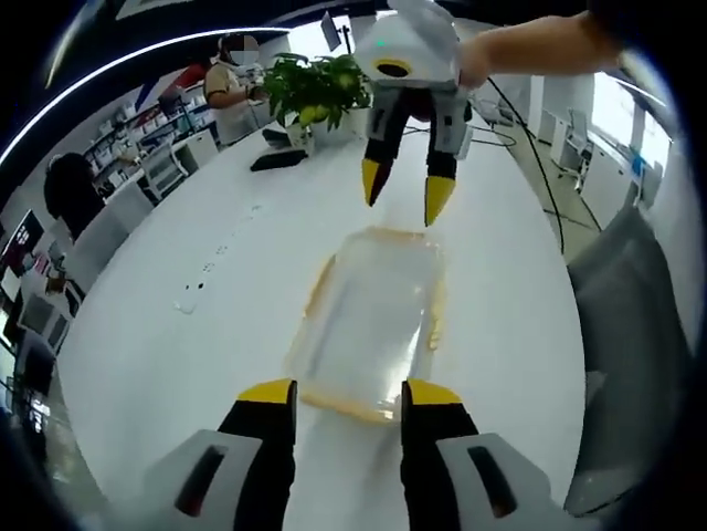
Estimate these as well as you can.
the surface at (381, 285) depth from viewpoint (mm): 288
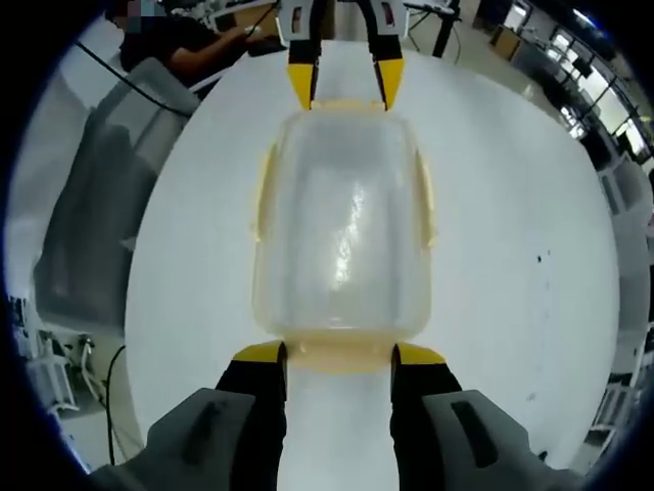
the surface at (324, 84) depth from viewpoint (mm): 278
